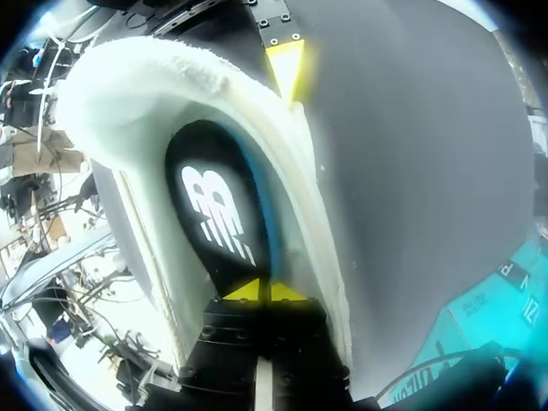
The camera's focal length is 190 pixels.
Query: Is the spot at pixel <247, 50> set back farther from the camera than the spot at pixel <150, 336>?
Result: nope
Query: Find the distance between the spot at pixel <144, 336> and the camera. A rough figure will do.
Result: It's 174cm away.
Query: Next: the spot at pixel <396, 212> or the spot at pixel <343, 62>, which is closer to the camera?
Result: The spot at pixel <343, 62>, by the look of it.
Query: If I'm looking through this camera, how far away is the spot at pixel <399, 266>? A rough figure will do.
Result: Close to 14cm.
Query: Work out how far the spot at pixel <371, 160> is from the camera's viewpoint. A rough figure will do.
Result: Approximately 12cm.
